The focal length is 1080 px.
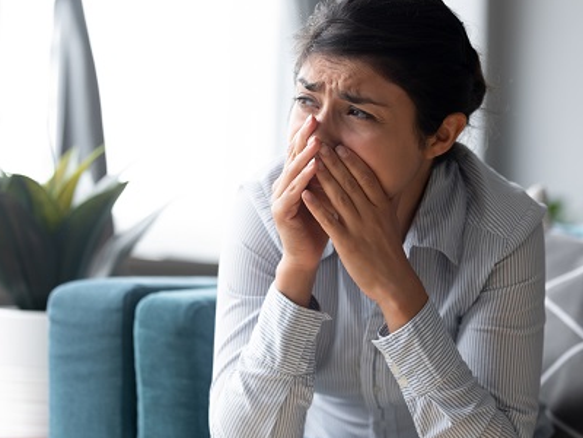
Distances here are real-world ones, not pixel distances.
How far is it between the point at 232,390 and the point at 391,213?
30cm

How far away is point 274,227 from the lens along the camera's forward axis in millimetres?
1462

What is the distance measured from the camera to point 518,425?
4.53 ft

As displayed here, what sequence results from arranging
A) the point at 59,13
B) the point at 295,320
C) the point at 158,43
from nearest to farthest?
the point at 295,320 → the point at 59,13 → the point at 158,43

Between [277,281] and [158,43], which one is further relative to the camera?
[158,43]

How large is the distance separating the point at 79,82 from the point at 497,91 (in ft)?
4.25

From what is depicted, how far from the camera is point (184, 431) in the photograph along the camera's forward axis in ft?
5.17

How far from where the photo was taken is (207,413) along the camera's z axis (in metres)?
1.59

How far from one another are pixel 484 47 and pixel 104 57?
1.94 m

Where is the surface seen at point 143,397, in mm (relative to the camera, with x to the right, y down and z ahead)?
(-220, 265, 1608)

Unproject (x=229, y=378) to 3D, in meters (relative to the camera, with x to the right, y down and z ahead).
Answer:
(-0.08, 0.21, 1.40)

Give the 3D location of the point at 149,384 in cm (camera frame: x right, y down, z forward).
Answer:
(-21, 24, 160)

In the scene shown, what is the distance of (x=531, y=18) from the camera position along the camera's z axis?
14.5 feet

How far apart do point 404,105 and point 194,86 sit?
2056 millimetres

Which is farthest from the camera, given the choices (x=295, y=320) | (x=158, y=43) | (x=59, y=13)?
(x=158, y=43)

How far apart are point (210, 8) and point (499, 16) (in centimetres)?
160

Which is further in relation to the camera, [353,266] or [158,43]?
[158,43]

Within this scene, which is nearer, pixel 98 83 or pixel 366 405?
pixel 366 405

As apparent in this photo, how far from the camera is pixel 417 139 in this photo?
4.58 feet

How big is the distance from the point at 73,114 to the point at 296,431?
147 cm

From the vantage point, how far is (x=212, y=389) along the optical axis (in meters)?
1.44

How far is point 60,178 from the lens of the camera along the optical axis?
2.02m

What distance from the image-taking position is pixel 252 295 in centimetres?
146
